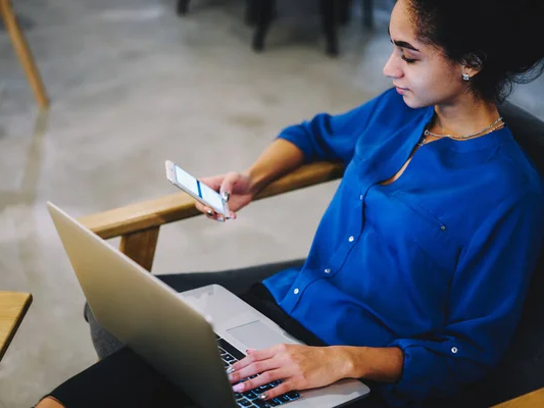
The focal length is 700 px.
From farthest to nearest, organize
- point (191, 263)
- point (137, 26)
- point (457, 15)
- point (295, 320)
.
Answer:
point (137, 26)
point (191, 263)
point (295, 320)
point (457, 15)

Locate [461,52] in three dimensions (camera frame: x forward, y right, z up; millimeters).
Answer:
(1085, 294, 234)

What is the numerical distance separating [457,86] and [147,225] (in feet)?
2.08

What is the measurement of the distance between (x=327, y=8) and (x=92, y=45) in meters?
1.20

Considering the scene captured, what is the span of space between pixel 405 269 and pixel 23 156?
1.98 meters

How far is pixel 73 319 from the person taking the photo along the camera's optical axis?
2013mm

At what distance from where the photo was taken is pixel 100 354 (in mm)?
1336

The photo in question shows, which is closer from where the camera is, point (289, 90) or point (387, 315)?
point (387, 315)

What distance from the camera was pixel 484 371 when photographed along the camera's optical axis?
1.12 meters

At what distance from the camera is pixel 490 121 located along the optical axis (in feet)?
3.86

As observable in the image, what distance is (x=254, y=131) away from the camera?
9.52 feet

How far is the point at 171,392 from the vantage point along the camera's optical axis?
113cm

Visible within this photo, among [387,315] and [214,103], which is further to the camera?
[214,103]

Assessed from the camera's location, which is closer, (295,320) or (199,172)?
(295,320)

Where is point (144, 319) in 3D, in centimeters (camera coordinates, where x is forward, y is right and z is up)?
(100, -18, -16)

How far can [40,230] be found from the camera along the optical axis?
235 centimetres

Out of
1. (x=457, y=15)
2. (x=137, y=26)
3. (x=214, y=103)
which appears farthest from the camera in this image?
(x=137, y=26)

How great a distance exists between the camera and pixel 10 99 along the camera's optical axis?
10.2ft

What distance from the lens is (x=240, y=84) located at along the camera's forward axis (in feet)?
10.8

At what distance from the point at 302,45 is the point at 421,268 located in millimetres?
2667

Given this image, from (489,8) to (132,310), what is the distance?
69 centimetres

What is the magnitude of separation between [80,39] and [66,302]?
198 cm
